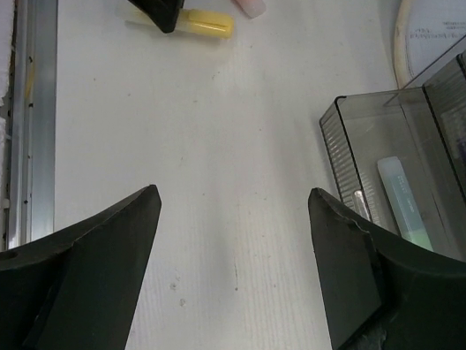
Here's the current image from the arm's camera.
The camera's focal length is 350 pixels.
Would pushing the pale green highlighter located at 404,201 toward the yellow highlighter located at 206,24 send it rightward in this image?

no

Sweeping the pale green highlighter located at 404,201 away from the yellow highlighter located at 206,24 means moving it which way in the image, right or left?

right

